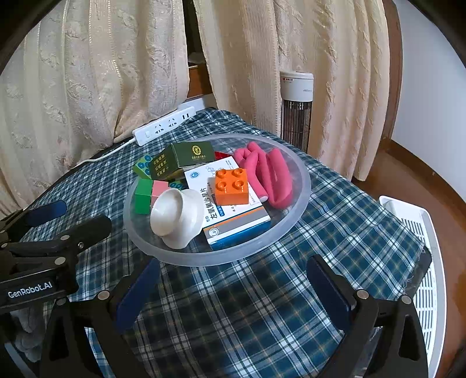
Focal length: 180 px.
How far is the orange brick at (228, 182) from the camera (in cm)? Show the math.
Real size ≈ 3.6 cm
Opposite edges: (228, 169), (230, 205)
Size in the image = √((230 − 228)² + (205 − 169)²) = 36 px
Depth = focal length × real size ÷ size in the image = 180 × 3.6 ÷ 36 = 18.0 cm
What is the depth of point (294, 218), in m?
0.149
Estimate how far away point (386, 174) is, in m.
1.246
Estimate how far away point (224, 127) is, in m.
0.391
